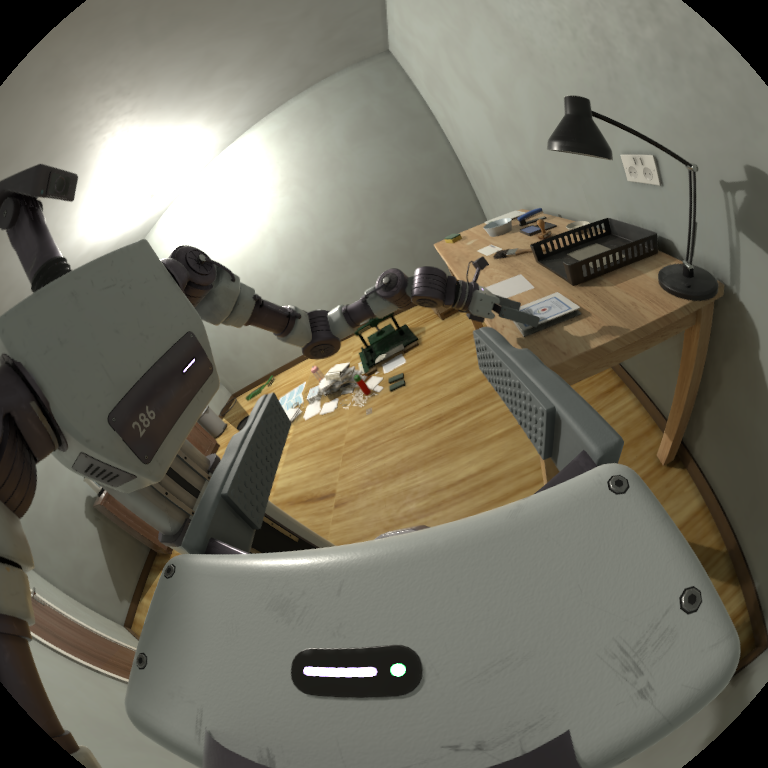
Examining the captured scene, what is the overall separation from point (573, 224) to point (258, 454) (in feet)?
4.163

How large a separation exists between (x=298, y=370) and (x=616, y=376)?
3075 millimetres

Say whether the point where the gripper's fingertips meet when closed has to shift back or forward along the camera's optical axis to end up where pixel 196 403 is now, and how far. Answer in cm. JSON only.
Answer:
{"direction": "forward", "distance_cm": 18.2}

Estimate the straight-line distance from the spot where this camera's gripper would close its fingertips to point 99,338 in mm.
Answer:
303

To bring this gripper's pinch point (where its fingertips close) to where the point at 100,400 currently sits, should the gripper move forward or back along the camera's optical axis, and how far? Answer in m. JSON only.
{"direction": "forward", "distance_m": 0.044}

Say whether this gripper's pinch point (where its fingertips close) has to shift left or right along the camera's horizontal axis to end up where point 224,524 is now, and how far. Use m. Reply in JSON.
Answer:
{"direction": "left", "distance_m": 0.050}

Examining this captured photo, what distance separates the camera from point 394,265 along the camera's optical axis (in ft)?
9.036

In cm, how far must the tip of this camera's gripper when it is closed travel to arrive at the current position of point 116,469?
29.5

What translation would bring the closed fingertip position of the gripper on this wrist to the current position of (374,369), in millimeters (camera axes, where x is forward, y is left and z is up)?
(2209, 72, 115)

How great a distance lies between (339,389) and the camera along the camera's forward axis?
246.5cm

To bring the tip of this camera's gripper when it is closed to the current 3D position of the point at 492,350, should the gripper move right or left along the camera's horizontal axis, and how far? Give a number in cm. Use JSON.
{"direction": "right", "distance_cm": 4.9}

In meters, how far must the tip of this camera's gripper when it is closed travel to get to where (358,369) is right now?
2.432

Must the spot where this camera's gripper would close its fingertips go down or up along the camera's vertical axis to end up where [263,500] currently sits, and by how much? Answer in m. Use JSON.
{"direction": "down", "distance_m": 0.049}

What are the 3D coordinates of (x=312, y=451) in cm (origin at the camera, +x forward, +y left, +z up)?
(198.6, 50.4, -47.6)

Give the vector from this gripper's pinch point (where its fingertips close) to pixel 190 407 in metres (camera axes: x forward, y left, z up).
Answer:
(0.170, 0.242, -0.032)

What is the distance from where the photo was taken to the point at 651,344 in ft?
1.549

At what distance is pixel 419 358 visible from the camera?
2.200 m

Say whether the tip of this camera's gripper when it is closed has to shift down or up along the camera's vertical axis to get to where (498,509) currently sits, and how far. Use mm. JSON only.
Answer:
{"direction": "down", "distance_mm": 23}

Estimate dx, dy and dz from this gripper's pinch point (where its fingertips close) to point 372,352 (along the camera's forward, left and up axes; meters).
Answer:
(2.403, 0.096, 0.274)

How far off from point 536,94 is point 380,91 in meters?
1.975
